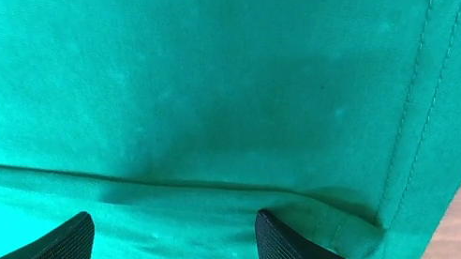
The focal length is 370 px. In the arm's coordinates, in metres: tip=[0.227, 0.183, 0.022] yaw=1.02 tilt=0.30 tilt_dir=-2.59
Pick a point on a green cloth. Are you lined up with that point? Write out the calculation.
Green cloth: pixel (171, 91)
Where the gripper would land: (178, 204)
Gap right in the picture ≈ -0.003 m
Gap up in the picture ≈ 0.052 m
Picture right, in the arm's axes = (cos(yaw), sin(yaw)) = (cos(1.02), sin(1.02)) = (0.523, 0.852)
Picture up, in the arm's axes = (-sin(yaw), cos(yaw)) = (-0.852, 0.523)
Move = gap right × picture right + gap up × picture up = -0.003 × (0.523, 0.852) + 0.052 × (-0.852, 0.523) = (-0.046, 0.025) m
Goal = tip + move = (0.227, 0.183) + (-0.046, 0.025) = (0.181, 0.208) m
Length of the move = √((-0.046)² + 0.025²) = 0.052 m
Lined up (within 0.02 m)? 0.052 ≥ 0.02, so no
